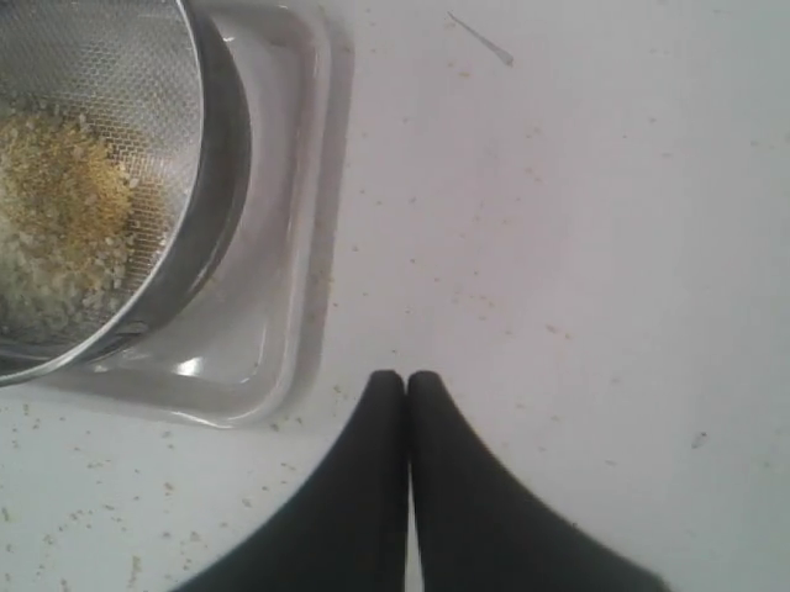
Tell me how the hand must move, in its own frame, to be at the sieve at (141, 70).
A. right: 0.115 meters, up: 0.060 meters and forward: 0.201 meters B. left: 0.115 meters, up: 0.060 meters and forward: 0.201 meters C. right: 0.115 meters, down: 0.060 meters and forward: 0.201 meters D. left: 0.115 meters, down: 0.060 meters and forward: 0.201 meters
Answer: B. left: 0.115 meters, up: 0.060 meters and forward: 0.201 meters
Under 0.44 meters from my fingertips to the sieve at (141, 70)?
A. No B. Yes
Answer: B. Yes
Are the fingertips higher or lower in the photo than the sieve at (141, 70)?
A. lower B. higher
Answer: A. lower
